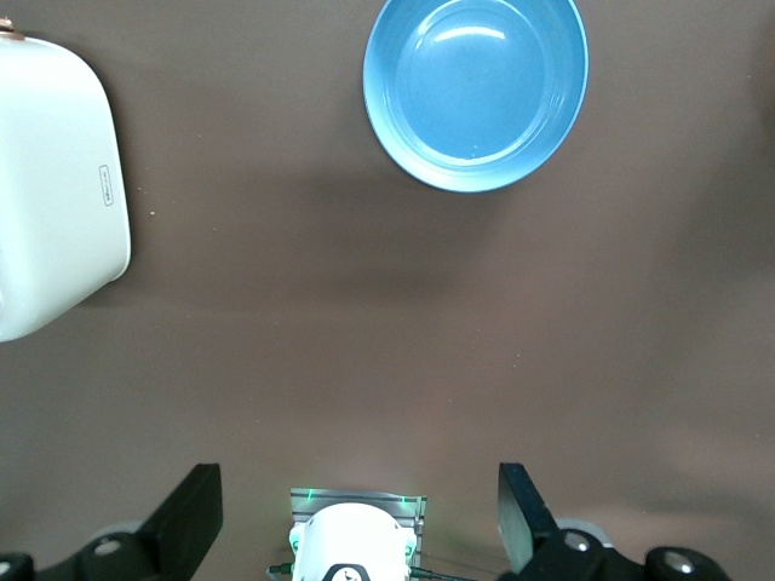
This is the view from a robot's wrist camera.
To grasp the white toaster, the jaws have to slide left.
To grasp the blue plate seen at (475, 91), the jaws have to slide right.
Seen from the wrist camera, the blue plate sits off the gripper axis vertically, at 22.8 centimetres up.
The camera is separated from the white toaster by 36.3 centimetres.
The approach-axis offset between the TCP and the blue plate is 29.2 centimetres.
